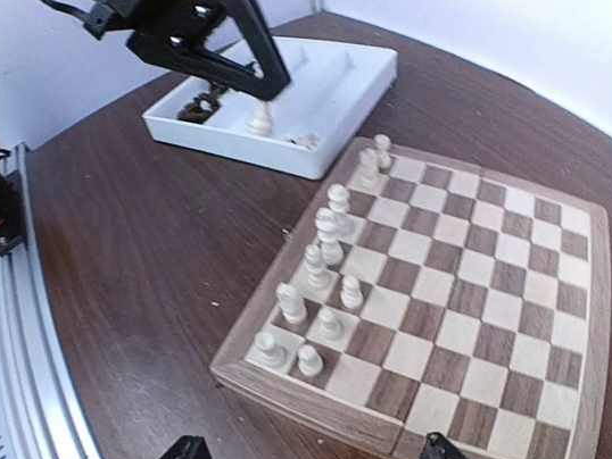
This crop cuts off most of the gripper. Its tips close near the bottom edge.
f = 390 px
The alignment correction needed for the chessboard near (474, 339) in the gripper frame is 12.1 cm to the right and 7.5 cm down.
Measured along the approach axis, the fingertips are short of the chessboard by 14.8 cm.
